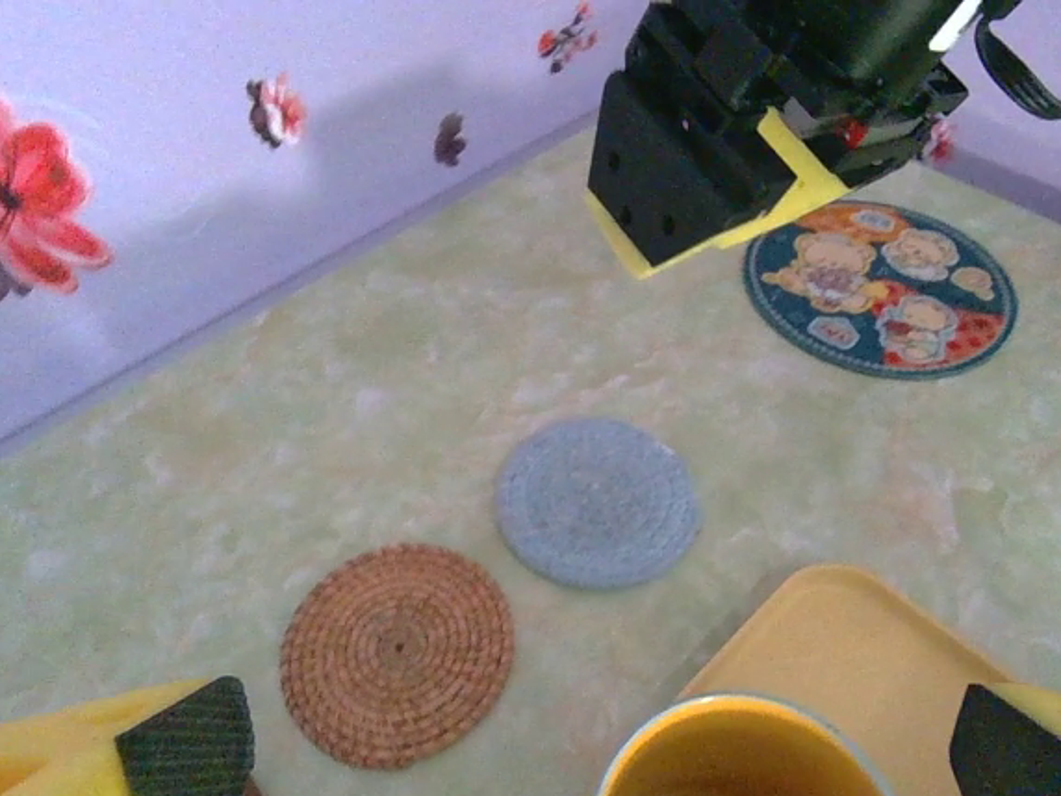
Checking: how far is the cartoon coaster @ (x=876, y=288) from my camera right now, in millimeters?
496 mm
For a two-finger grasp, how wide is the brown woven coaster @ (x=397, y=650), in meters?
0.106 m
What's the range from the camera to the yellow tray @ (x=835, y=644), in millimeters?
341 mm
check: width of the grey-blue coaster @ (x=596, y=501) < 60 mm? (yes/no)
No
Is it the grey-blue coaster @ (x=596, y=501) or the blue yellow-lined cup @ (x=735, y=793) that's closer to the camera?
The blue yellow-lined cup
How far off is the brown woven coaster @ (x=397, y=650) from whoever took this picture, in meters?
0.340 m
